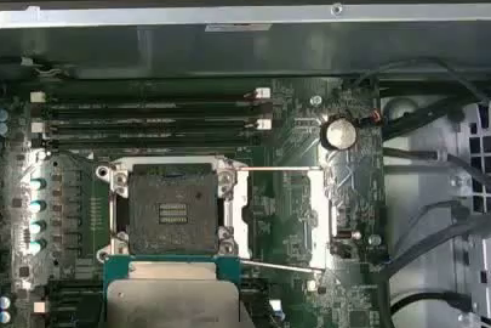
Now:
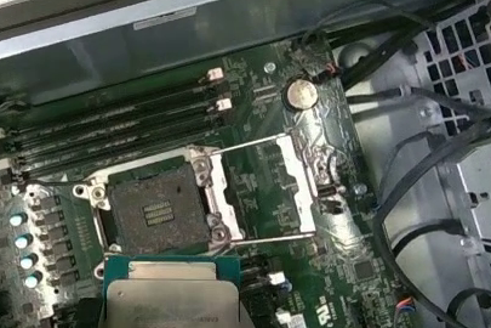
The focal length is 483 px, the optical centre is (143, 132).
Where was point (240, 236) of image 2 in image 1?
[247, 255]
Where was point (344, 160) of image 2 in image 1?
[366, 209]
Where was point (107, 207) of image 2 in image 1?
[125, 194]
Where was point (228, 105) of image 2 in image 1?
[268, 126]
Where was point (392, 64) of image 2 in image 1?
[434, 127]
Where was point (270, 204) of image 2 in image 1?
[283, 233]
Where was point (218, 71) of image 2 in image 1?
[266, 90]
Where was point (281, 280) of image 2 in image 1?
[276, 308]
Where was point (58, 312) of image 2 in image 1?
[54, 283]
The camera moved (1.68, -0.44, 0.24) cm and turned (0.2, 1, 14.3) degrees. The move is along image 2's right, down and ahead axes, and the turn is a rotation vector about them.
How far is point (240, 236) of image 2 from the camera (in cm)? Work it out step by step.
Same point in image 1: (247, 255)
Lens distortion: small
Without the rotation = (247, 255) rotated by (-0.2, -1, -14.3) degrees = (266, 228)
Disparity in x = 266 - 240 = 26 px
Pixels from centre = 266 - 143 = 123 px
Depth = (focal length × move right - pixels from centre × move ahead) / disparity = (483 × 1.68 - 123 × 0.24) / 26 = (811.44 - 29.52) / 26 = 781.92 / 26 = 30.1 cm
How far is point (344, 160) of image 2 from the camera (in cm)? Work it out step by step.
Same point in image 1: (366, 209)
Lens distortion: small
Without the rotation = (366, 209) rotated by (-0.2, -1, -14.3) degrees = (368, 154)
Disparity in x = 368 - 344 = 24 px
Pixels from centre = 368 - 143 = 225 px
Depth = (focal length × move right - pixels from centre × move ahead) / disparity = (483 × 1.68 - 225 × 0.24) / 24 = (811.44 - 54) / 24 = 757.44 / 24 = 31.6 cm
